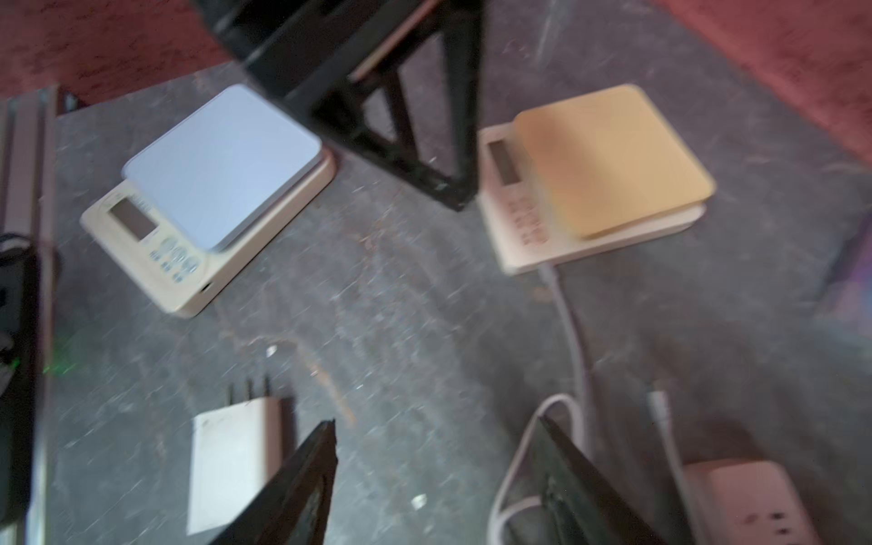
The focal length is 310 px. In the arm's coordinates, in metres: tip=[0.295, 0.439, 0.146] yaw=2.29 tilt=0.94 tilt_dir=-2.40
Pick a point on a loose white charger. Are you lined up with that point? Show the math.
Loose white charger: pixel (231, 467)
Spot straight below the gripper: (437, 439)
Error right in the picture: about -0.122 m
Error up in the picture: about -0.015 m
Picture right, in the arm's axes = (cos(yaw), sin(yaw)) = (cos(2.29), sin(2.29)) = (-0.659, 0.752)
Picture up, in the arm's axes = (-sin(yaw), cos(yaw)) = (-0.752, -0.659)
Move = error right * picture right + error up * picture up = -0.122 * (-0.659, 0.752) + (-0.015) * (-0.752, -0.659) = (0.092, -0.082) m
Goal = tip + move = (0.295, 0.439) + (0.092, -0.082) = (0.387, 0.357) m
Distance to move = sqrt(0.092^2 + (-0.082)^2) = 0.123 m
Lined up (within 0.02 m)? 0.123 >= 0.02, so no
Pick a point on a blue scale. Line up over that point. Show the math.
Blue scale: pixel (221, 165)
Spot straight below the gripper: (437, 439)
Error right in the picture: about -0.182 m
Error up in the picture: about 0.190 m
Picture right, in the arm's axes = (cos(yaw), sin(yaw)) = (cos(2.29), sin(2.29)) = (-0.659, 0.752)
Picture up, in the arm's axes = (-sin(yaw), cos(yaw)) = (-0.752, -0.659)
Move = error right * picture right + error up * picture up = -0.182 * (-0.659, 0.752) + 0.190 * (-0.752, -0.659) = (-0.023, -0.262) m
Goal = tip + move = (0.295, 0.439) + (-0.023, -0.262) = (0.272, 0.177) m
Distance to move = sqrt((-0.023)^2 + (-0.262)^2) = 0.263 m
Lined up before the move (within 0.02 m)? 0.263 >= 0.02, so no
